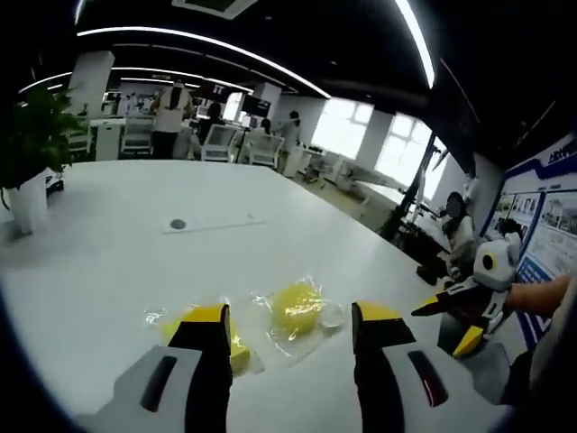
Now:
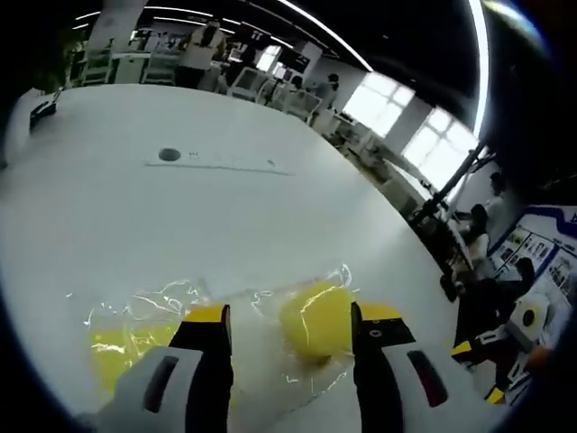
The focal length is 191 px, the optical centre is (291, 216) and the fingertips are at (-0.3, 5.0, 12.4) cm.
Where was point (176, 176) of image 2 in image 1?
[187, 239]
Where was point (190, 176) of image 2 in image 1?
[196, 237]
